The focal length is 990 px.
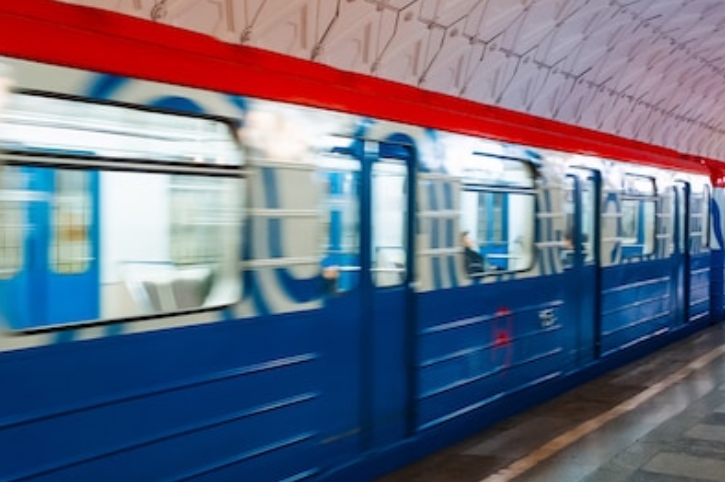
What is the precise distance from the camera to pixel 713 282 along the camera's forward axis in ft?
47.7

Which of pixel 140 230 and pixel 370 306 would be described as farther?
pixel 370 306

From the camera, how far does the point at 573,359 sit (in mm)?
9195

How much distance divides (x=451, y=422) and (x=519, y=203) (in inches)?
78.1

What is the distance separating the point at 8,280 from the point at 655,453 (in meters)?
4.78

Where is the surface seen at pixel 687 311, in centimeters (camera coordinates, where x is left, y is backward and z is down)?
(-423, -1315, 93)

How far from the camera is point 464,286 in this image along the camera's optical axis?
271 inches

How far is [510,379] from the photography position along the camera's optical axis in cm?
783

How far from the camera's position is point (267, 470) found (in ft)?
16.2

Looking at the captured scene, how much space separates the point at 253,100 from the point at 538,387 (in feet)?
15.0

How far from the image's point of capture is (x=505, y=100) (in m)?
10.5

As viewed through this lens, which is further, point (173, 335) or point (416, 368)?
point (416, 368)

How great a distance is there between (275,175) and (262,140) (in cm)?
19

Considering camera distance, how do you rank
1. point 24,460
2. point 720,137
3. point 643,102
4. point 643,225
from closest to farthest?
point 24,460, point 643,225, point 643,102, point 720,137

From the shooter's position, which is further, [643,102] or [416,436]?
[643,102]

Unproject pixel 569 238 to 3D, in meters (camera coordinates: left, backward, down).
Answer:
(-1.82, -8.87, -0.02)

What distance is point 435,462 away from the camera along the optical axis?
6507 millimetres

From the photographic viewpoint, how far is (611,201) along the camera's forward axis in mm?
9960

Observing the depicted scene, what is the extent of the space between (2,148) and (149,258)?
105 cm

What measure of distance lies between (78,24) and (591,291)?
6.65m

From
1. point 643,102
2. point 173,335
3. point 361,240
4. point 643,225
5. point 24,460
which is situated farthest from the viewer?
point 643,102

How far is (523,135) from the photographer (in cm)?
796

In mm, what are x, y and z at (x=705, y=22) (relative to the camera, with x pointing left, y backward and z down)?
(-4506, -13405, -2862)
